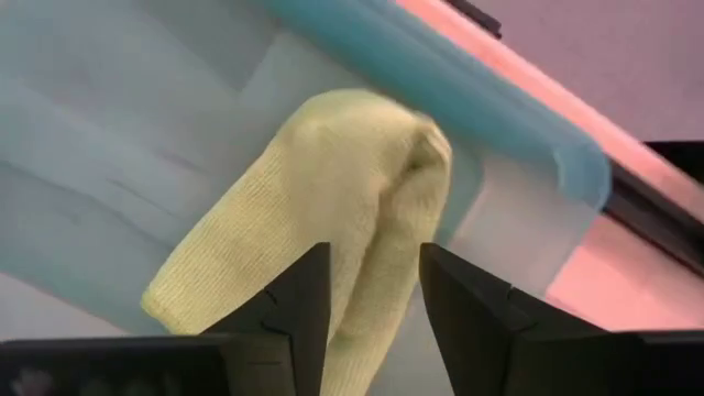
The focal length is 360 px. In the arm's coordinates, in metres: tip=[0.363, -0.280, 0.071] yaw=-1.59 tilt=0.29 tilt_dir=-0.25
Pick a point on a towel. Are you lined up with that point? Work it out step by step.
Towel: pixel (343, 186)
Going straight down, the gripper lands at: (369, 233)
Error right in the image ≈ -0.010 m
Error up in the image ≈ 0.020 m
Image right, in the arm's axes = (cos(yaw), sin(yaw)) = (cos(-1.59), sin(-1.59)) = (-0.019, -1.000)
Image up, in the arm's axes = (-sin(yaw), cos(yaw)) = (1.000, -0.019)
Move = error right × image right + error up × image up = -0.010 × (-0.019, -1.000) + 0.020 × (1.000, -0.019) = (0.020, 0.010) m
Target = tip + move = (0.363, -0.280) + (0.020, 0.010) = (0.383, -0.270) m
Length of the move = √(0.020² + 0.010²) = 0.022 m
Lined up (within 0.02 m)? 0.022 ≥ 0.02, so no
